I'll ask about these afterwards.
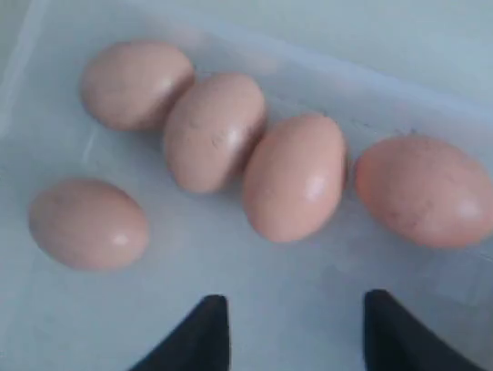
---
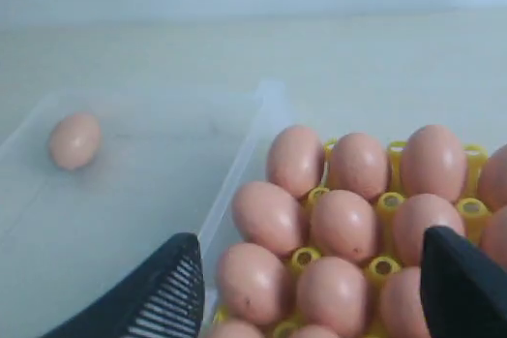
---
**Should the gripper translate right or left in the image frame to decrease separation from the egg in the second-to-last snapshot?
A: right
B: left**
B

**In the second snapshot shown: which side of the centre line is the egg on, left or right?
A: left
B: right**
B

